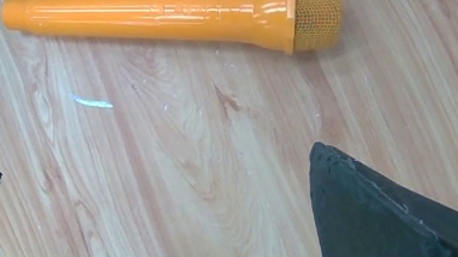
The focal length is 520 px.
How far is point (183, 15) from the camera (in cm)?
34.3
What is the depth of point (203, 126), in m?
0.369
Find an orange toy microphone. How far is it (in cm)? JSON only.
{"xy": [280, 15], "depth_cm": 32.0}
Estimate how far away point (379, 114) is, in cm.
35.2
